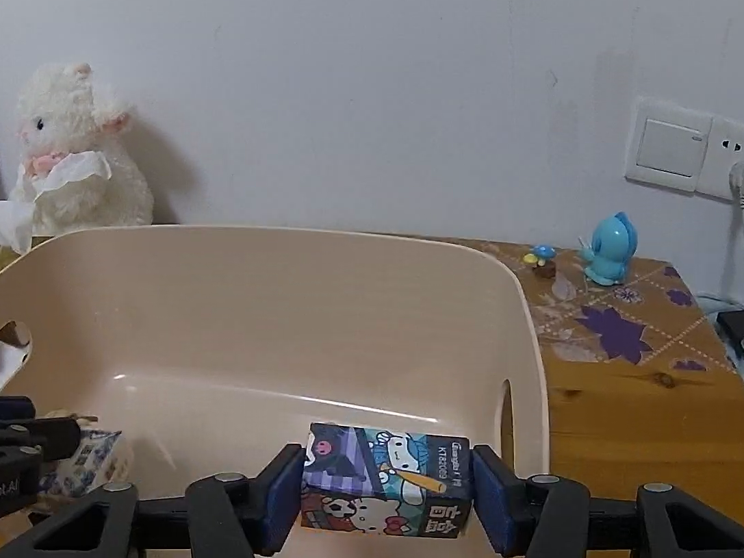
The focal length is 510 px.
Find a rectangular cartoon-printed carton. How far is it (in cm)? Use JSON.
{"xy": [389, 489], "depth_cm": 12.6}
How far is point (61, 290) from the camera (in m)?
0.285
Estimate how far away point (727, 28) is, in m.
0.365
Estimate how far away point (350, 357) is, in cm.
30.7
